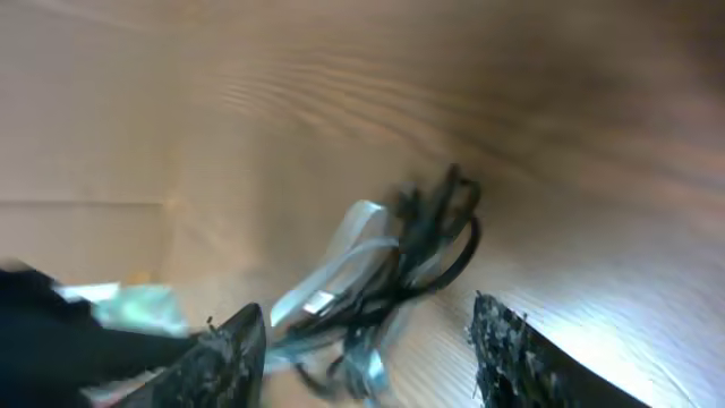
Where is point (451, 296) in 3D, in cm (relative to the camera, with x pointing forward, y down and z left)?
(23.9, 6.1, -6.0)

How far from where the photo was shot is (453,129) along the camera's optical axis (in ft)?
0.791

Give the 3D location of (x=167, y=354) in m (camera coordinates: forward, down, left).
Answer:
(0.131, 0.054, 0.069)

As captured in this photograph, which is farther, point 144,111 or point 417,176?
point 144,111

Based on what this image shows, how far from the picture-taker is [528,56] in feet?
0.664

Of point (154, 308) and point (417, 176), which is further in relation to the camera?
point (154, 308)

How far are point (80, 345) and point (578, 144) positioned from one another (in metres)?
0.225

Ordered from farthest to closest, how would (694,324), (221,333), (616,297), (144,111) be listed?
(144,111) → (616,297) → (694,324) → (221,333)

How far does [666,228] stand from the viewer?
0.505 feet

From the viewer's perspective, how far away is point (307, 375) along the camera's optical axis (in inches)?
14.80

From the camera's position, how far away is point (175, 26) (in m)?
0.804

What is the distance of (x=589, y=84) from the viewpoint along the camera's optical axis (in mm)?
178

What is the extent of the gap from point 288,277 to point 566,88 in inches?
12.75

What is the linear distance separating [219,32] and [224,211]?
1.017ft

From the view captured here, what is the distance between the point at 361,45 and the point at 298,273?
0.235 metres

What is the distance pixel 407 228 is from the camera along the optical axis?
26.9cm

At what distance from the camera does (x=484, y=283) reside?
220 mm

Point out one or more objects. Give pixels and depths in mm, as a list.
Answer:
- table (589, 136): 178 mm
